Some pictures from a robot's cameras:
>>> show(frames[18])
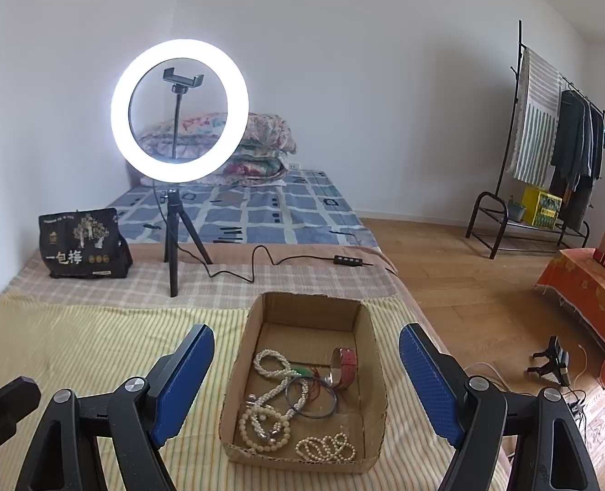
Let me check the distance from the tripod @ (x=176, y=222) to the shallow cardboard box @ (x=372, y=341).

409 mm

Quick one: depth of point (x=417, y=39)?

1340 mm

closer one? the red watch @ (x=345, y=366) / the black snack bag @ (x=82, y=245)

The red watch

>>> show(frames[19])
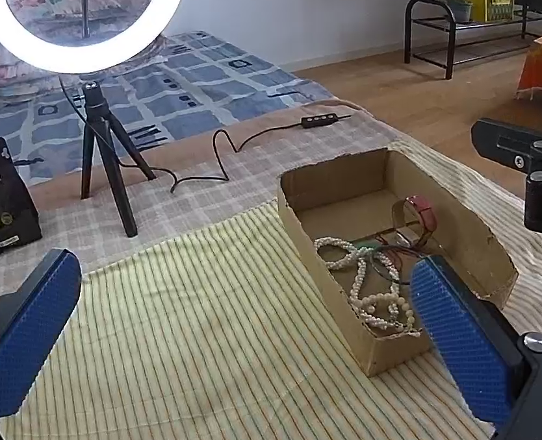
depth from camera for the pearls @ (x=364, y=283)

411 mm

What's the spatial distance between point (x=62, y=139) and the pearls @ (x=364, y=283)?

700 mm

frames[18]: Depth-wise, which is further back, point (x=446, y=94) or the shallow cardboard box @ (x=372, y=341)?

Point (x=446, y=94)

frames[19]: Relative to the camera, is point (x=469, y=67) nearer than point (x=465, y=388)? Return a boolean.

False

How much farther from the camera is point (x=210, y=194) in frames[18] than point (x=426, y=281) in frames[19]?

1008 mm

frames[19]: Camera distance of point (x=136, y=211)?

540 mm

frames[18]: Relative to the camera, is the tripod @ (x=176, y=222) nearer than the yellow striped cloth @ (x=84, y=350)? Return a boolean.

False

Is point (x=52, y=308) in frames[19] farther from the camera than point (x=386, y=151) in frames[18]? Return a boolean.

False

